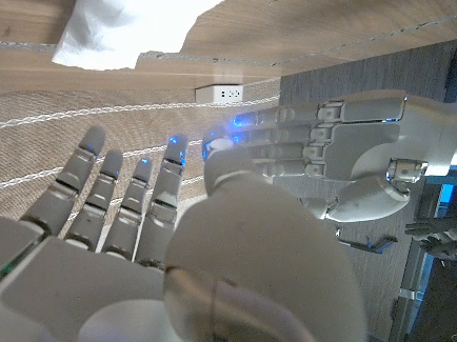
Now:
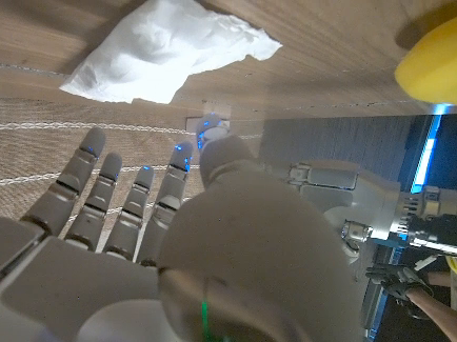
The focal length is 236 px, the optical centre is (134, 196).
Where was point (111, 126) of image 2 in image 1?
[116, 109]
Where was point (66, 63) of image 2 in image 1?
[54, 24]
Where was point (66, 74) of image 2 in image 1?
[57, 42]
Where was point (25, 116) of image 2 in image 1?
[26, 110]
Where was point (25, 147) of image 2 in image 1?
[30, 143]
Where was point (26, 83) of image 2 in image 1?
[19, 67]
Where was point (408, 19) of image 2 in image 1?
out of view
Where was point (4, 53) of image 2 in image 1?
out of view
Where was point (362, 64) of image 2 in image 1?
out of view
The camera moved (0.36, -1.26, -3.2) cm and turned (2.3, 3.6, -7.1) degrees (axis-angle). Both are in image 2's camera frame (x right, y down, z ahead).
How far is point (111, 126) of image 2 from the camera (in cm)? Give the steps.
Same point in image 1: (116, 109)
Lens distortion: small, but non-square pixels can throw off triangulation
Depth ≈ 60.5 cm
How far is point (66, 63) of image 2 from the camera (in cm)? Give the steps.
Same point in image 1: (54, 24)
Lens distortion: small, but non-square pixels can throw off triangulation
Depth ≈ 23.5 cm
